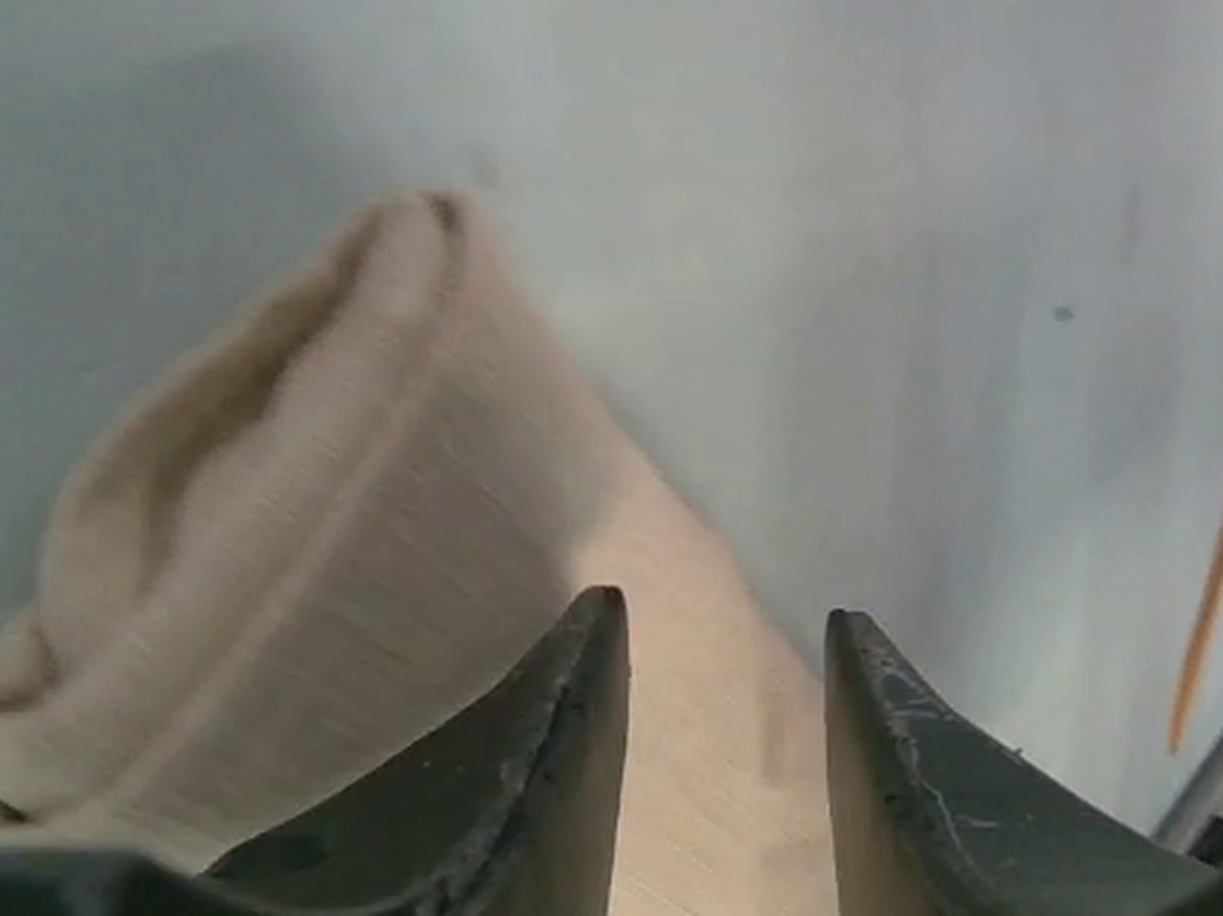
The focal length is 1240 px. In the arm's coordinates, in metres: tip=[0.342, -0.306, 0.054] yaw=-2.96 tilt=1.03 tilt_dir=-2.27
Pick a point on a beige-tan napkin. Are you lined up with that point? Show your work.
Beige-tan napkin: at (348, 509)
Going straight down, the gripper lands at: (466, 553)
Gap right in the image: about -0.019 m
Gap up in the image: about 0.012 m
Image right, in the arm's axes = (cos(yaw), sin(yaw)) = (cos(-2.96), sin(-2.96)) = (-0.984, -0.181)
Image up, in the arm's axes = (-sin(yaw), cos(yaw)) = (0.181, -0.984)
Move = gap right * image right + gap up * image up = -0.019 * (-0.984, -0.181) + 0.012 * (0.181, -0.984) = (0.021, -0.008) m
Target = tip + move = (0.342, -0.306) + (0.021, -0.008) = (0.363, -0.314) m
Distance to move = sqrt(0.021^2 + (-0.008)^2) = 0.022 m
Lined up (within 0.02 m)? 0.022 >= 0.02, so no
